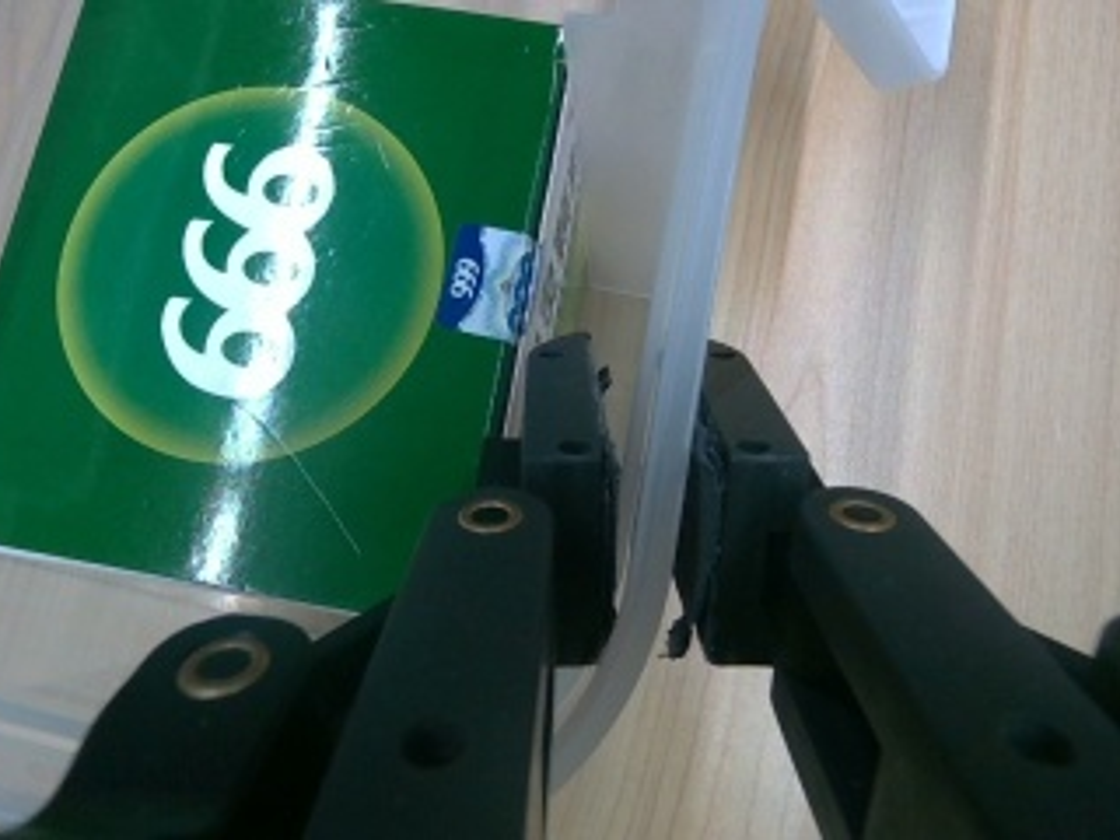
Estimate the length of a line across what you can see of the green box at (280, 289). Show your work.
Physical size ≈ 7.2 cm
Edges: (9, 243), (516, 329)
Apparent size = √((516 − 9)² + (329 − 243)²) = 514 px
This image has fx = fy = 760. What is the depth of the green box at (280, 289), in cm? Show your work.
Depth = focal length × physical size / apparent size = 760 × 7.2 / 514 = 10.6 cm
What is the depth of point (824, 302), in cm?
18.1
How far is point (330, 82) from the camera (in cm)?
10.9
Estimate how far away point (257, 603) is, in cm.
9.7
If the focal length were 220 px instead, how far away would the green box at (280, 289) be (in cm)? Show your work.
Depth = focal length × physical size / apparent size = 220 × 7.2 / 514 = 3.1 cm
